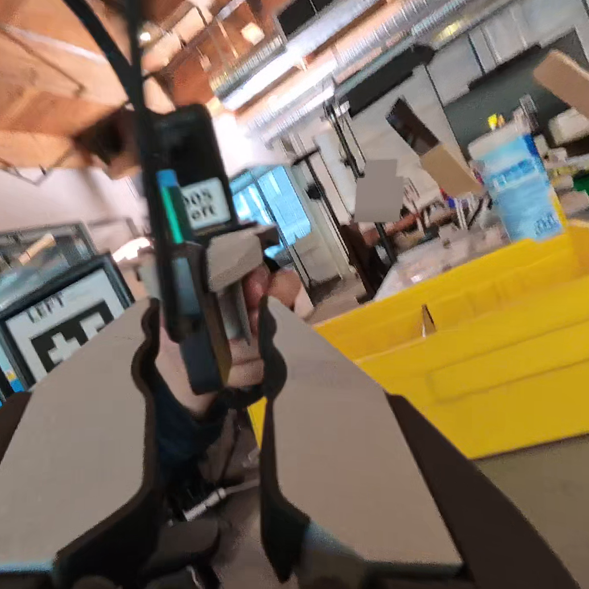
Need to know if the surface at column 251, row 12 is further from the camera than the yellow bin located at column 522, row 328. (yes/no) yes
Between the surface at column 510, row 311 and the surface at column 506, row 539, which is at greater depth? surface at column 510, row 311
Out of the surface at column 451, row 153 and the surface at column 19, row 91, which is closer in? surface at column 451, row 153
